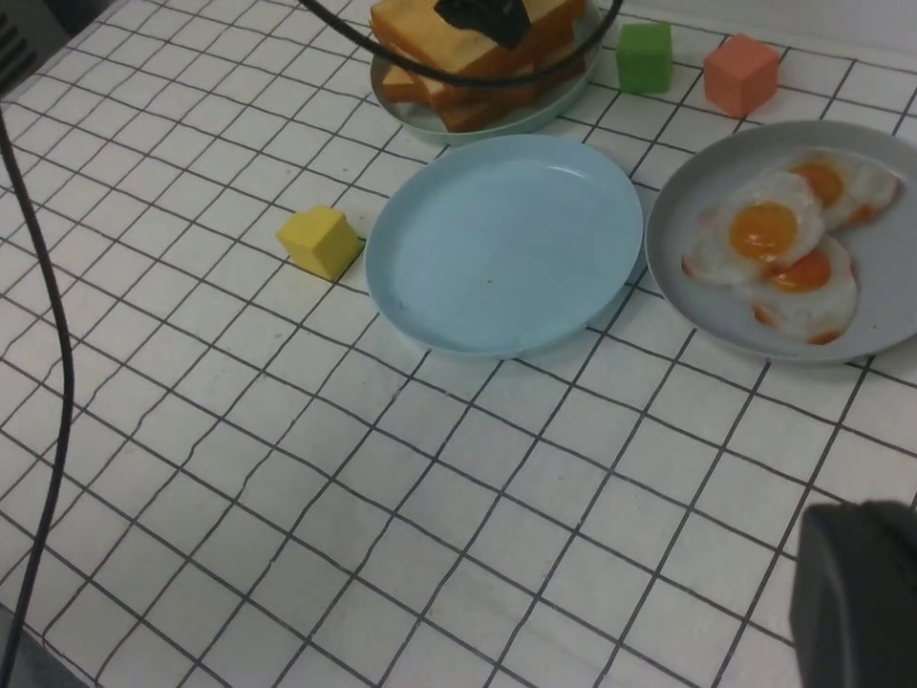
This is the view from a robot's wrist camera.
How wide does the egg at (759, 230) measure, in centimetres? A rough figure will do.
Approximately 9 cm
